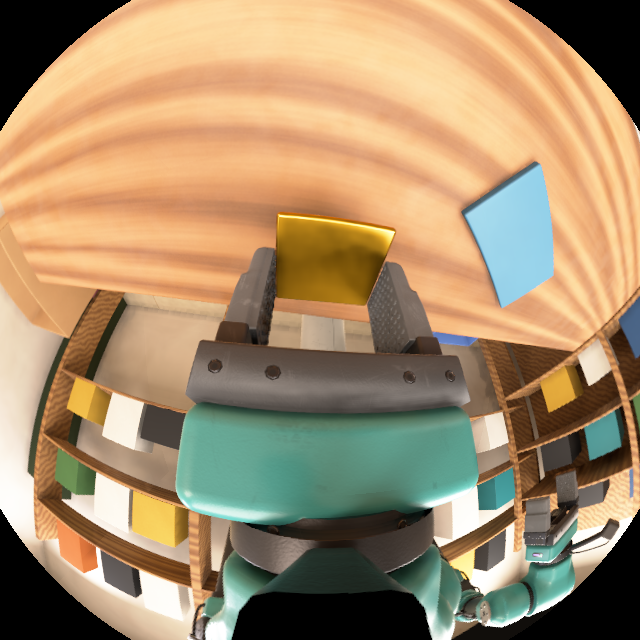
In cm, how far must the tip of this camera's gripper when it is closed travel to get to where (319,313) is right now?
10.9

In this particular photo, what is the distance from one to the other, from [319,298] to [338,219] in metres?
0.055

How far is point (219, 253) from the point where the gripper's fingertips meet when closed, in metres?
0.104

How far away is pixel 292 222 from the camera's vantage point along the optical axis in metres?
0.099

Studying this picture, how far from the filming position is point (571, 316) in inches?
9.36

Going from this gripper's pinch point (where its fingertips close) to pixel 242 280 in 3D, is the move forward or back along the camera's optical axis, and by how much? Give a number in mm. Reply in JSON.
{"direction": "back", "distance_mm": 37}

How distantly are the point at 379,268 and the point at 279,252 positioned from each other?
56 millimetres

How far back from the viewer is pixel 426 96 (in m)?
0.073

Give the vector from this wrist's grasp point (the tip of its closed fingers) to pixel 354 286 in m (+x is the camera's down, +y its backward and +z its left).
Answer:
(0.004, -0.004, -0.017)

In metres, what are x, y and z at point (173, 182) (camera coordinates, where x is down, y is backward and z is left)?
(-0.099, -0.115, 0.105)

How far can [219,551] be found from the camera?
0.624m

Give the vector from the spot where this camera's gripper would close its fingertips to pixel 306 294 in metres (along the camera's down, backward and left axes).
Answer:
(0.008, -0.009, 0.012)

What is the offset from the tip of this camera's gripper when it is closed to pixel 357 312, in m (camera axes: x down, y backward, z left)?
(0.016, -0.106, -0.036)

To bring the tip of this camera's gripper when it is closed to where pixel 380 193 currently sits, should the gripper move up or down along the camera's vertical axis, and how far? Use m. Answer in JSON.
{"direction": "up", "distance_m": 0.062}

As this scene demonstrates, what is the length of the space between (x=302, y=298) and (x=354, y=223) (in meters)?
0.060

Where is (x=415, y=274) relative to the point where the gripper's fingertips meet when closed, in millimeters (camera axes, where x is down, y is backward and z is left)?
(-18, -61, -84)

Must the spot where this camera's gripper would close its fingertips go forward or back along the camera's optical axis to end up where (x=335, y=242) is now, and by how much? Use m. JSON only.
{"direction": "back", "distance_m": 0.021}

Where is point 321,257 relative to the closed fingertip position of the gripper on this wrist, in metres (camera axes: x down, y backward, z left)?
(-0.009, 0.013, 0.003)

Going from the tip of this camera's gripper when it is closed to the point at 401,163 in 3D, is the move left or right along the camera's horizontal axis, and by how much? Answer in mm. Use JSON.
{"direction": "right", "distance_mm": 49}

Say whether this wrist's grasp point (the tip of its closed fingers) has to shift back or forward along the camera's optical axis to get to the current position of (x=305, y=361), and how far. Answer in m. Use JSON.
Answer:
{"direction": "back", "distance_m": 0.063}
